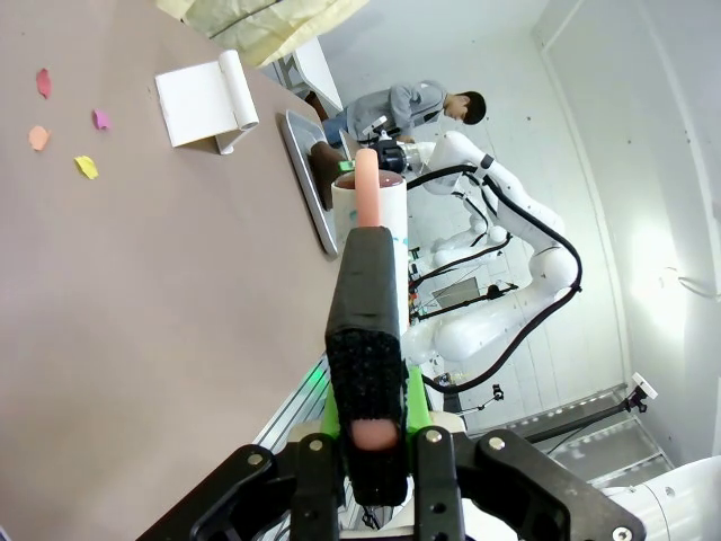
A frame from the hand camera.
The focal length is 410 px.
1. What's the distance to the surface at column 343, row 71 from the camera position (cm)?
415.7 centimeters
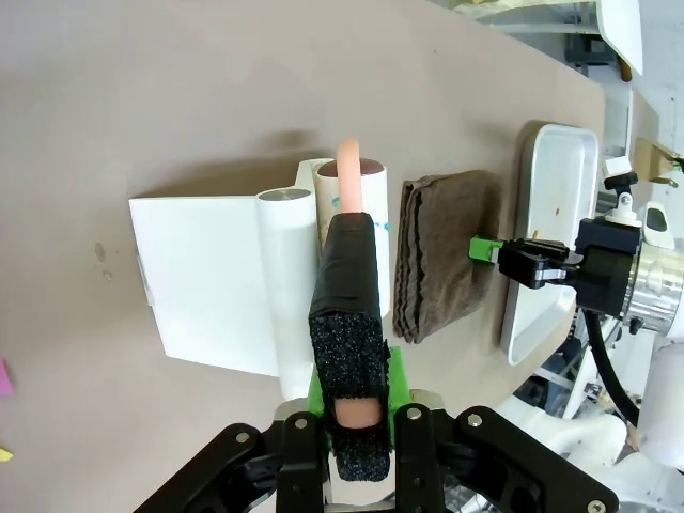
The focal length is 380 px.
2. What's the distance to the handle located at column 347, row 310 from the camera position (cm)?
10.0 centimeters
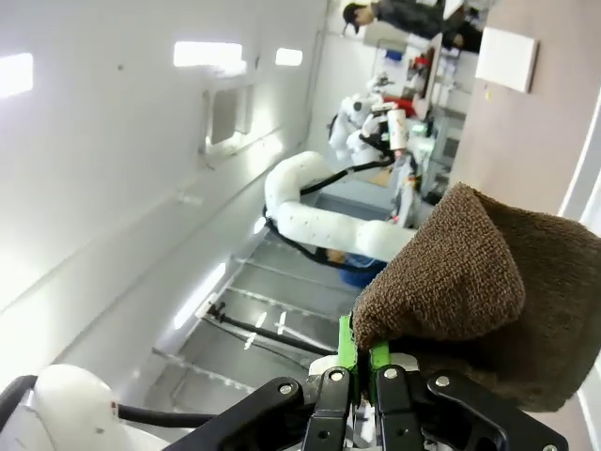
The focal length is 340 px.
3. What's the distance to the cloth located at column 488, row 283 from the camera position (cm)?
10.1 centimeters
